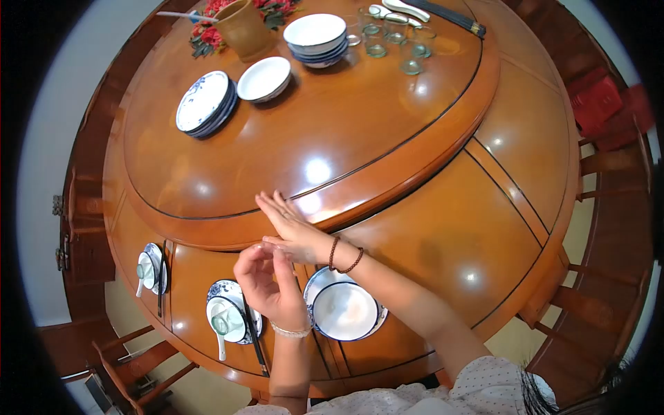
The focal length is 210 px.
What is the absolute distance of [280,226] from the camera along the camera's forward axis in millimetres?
278

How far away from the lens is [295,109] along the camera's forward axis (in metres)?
0.376

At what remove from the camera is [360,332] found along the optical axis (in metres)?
0.338

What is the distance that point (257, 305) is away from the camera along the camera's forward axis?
0.183m

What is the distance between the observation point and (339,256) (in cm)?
26.6

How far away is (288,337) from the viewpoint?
216mm

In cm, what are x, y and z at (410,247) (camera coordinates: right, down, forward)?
(12.8, 6.7, 38.5)

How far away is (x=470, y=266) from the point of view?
0.358 m

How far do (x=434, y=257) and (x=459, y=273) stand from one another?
64 mm

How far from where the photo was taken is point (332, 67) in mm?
366

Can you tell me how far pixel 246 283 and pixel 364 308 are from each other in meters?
0.254

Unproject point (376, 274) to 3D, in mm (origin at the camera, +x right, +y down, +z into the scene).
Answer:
(41, 79, 260)

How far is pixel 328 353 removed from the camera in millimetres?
383

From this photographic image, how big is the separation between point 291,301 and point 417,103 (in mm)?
377

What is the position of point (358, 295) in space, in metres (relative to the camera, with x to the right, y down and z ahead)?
(0.028, 0.154, 0.373)
